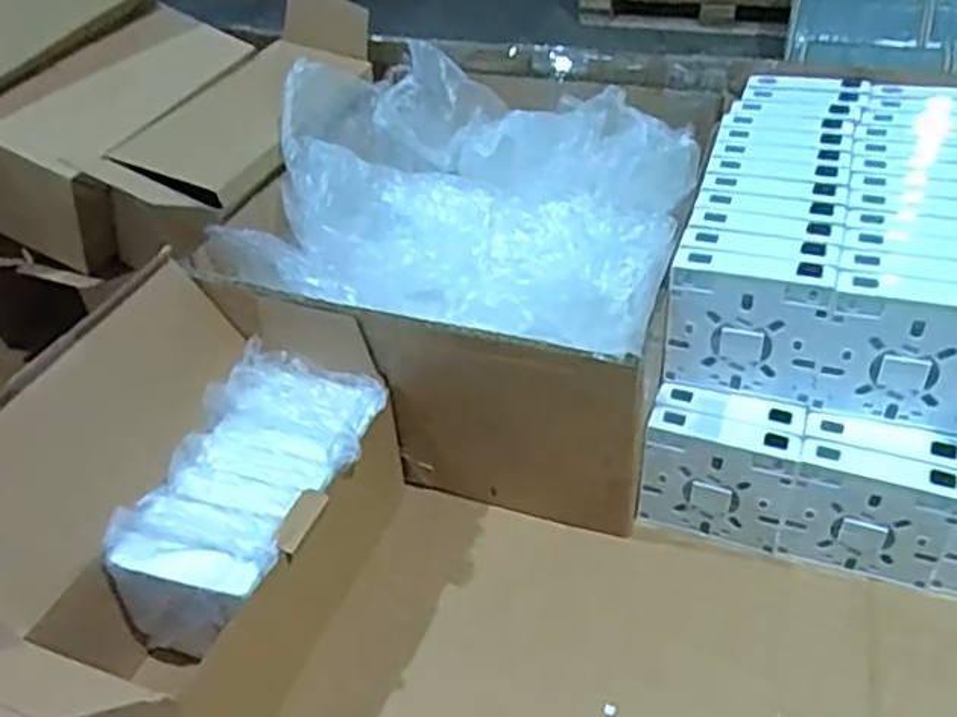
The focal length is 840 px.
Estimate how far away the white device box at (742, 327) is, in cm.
49.3
